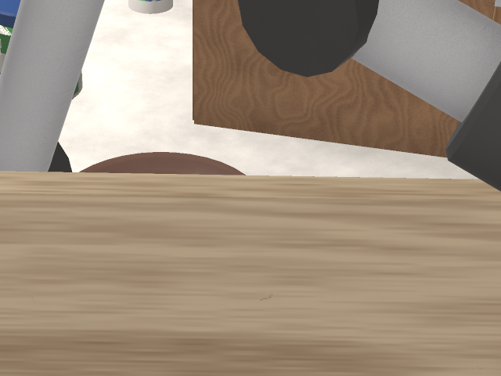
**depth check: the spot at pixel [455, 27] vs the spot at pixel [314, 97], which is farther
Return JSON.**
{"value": "spot at pixel [314, 97]"}

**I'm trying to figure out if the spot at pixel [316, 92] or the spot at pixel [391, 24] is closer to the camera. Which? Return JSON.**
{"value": "spot at pixel [391, 24]"}

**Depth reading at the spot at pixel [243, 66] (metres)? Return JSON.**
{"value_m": 1.144}

